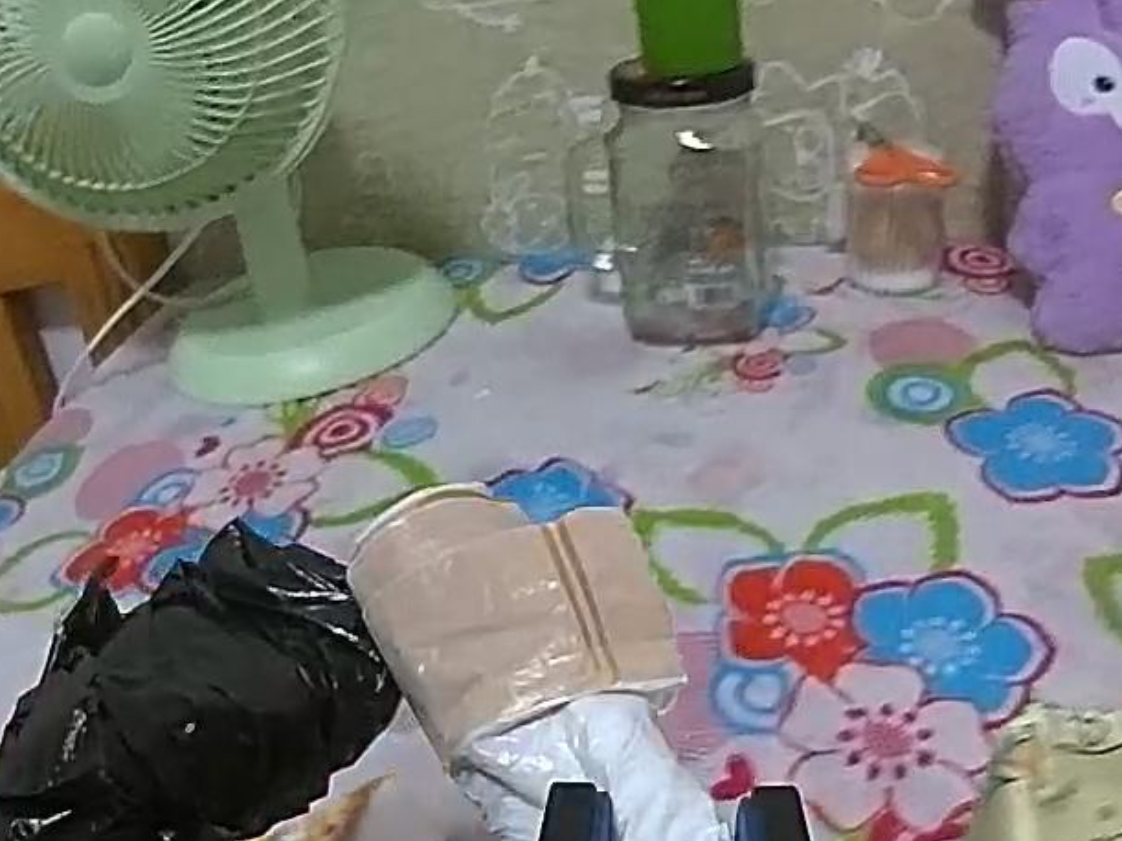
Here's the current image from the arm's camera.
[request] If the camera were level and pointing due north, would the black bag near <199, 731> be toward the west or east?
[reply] west
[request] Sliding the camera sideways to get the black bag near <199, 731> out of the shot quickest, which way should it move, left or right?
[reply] right
